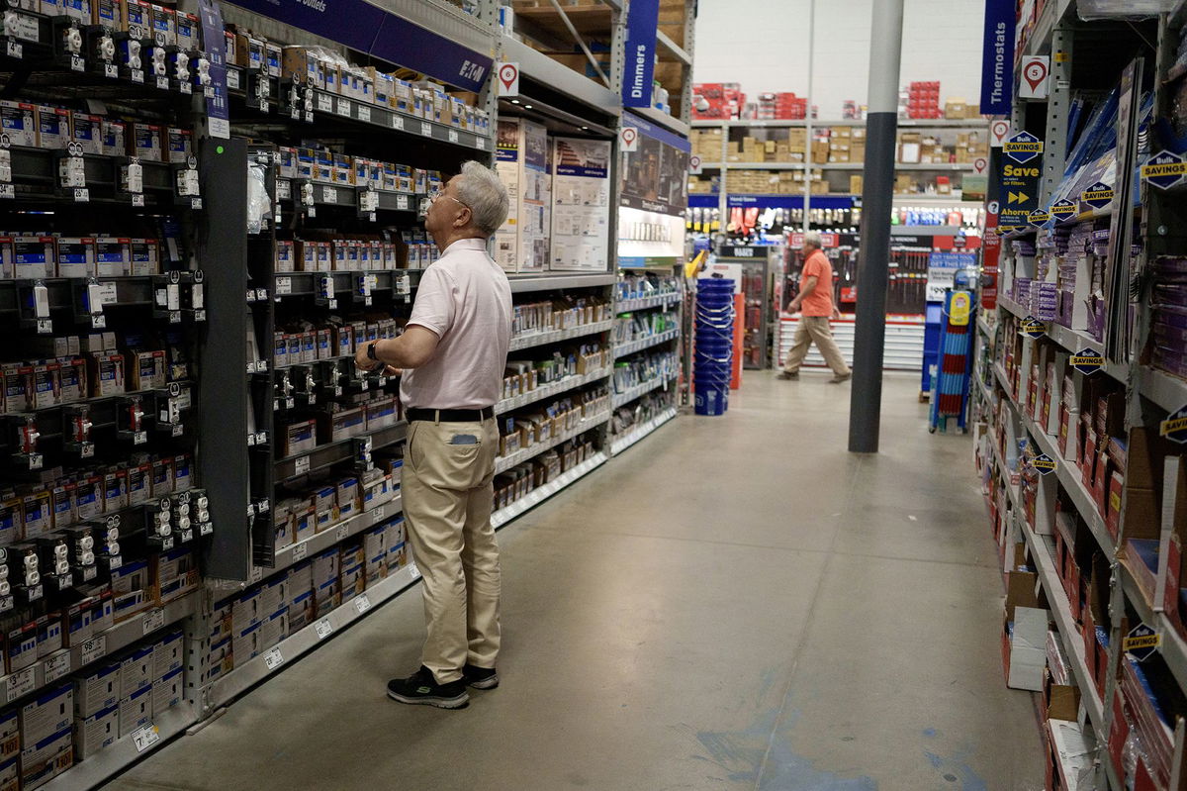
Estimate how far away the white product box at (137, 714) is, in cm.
326.0
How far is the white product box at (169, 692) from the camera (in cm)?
341.2
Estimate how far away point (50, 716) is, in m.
2.918
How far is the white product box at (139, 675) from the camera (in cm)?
325.6
